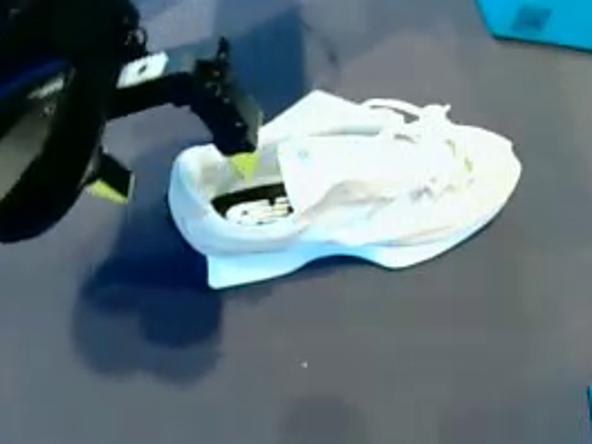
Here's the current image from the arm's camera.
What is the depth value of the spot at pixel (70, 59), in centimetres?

14.7 cm.

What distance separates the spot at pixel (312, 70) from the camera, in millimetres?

491 mm.

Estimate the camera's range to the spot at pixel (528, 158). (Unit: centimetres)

43.6 cm.

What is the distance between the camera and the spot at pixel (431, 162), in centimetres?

33.0 cm.

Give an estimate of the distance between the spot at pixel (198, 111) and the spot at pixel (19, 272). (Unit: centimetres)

32.6 cm.

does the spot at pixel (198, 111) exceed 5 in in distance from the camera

Yes.

